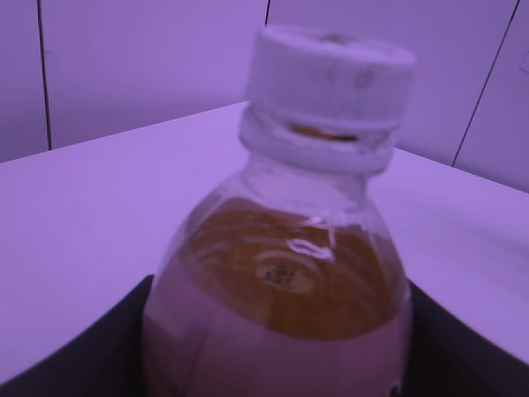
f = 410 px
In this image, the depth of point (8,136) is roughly 522 millimetres.
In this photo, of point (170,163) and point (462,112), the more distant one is point (462,112).
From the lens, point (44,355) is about 250 millimetres away.
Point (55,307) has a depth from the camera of 283 millimetres.
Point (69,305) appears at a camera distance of 287 millimetres.
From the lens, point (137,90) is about 642 millimetres away.
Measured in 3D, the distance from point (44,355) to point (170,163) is 292 millimetres.
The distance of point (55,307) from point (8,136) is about 334 millimetres.
